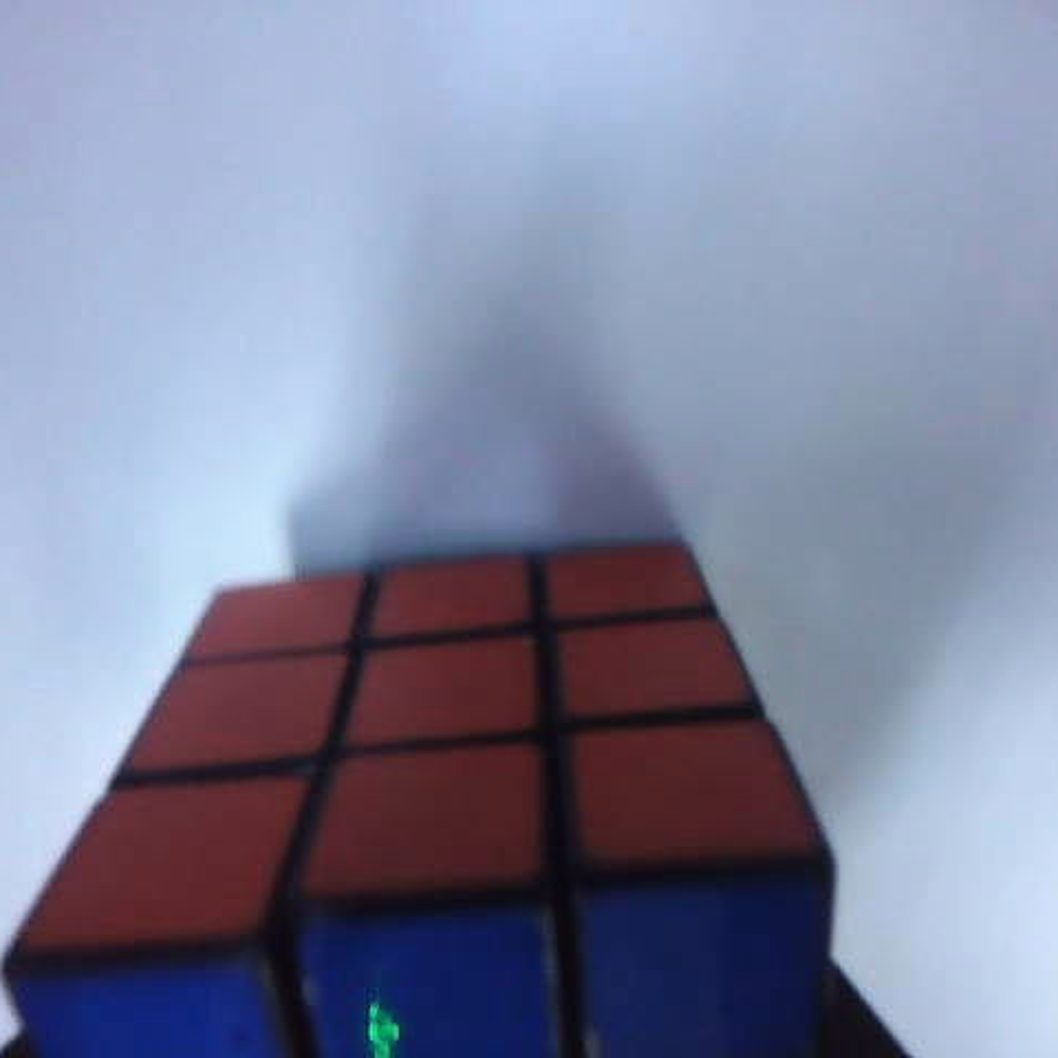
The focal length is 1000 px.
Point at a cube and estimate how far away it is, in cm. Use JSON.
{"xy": [139, 957], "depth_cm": 6.8}
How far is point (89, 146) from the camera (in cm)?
10.6
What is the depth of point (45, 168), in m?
0.107
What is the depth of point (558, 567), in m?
0.114
